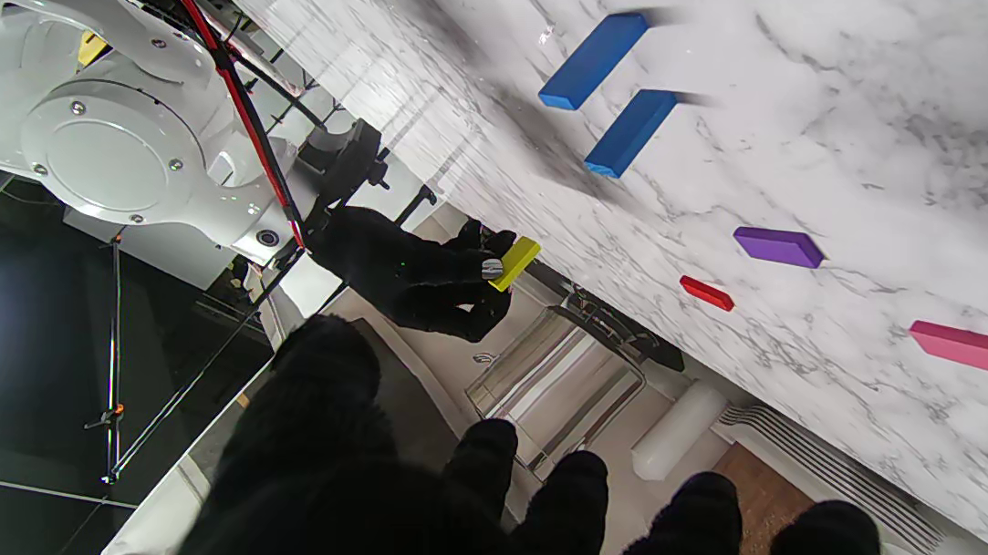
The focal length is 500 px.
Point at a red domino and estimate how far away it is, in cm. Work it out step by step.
Position in the image: (712, 295)
Edge pixels: (679, 280), (733, 305)
Size in pixels = sqrt((733 - 679)^2 + (305 - 280)^2) = 60 px
Real size ≈ 4.6 cm
Depth = focal length * real size / size in pixels = 500 * 4.6 / 60 = 38.3 cm
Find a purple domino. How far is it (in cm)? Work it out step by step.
Position in the image: (769, 245)
Edge pixels: (735, 238), (821, 253)
Size in pixels = sqrt((821 - 735)^2 + (253 - 238)^2) = 87 px
Real size ≈ 4.5 cm
Depth = focal length * real size / size in pixels = 500 * 4.5 / 87 = 25.9 cm
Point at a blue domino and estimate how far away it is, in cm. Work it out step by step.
Position in the image: (618, 31)
Edge pixels: (553, 106), (634, 13)
Size in pixels = sqrt((634 - 553)^2 + (106 - 13)^2) = 123 px
Real size ≈ 4.6 cm
Depth = focal length * real size / size in pixels = 500 * 4.6 / 123 = 18.7 cm
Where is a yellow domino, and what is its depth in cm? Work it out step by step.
Position in the image: (517, 254)
Edge pixels: (494, 286), (532, 241)
Size in pixels = sqrt((532 - 494)^2 + (286 - 241)^2) = 59 px
Real size ≈ 4.3 cm
Depth = focal length * real size / size in pixels = 500 * 4.3 / 59 = 36.4 cm
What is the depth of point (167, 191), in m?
0.266
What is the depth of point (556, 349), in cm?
90.1
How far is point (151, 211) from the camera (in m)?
0.271
